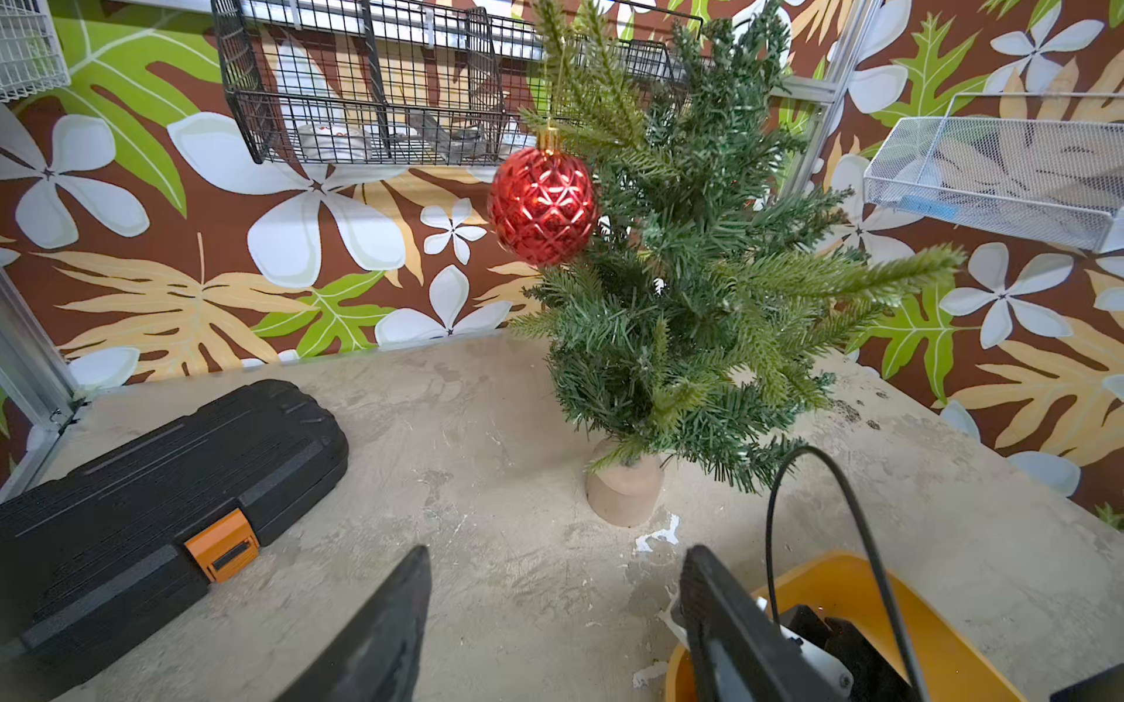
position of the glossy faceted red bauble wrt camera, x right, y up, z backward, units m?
(-0.009, 0.064, -0.185)
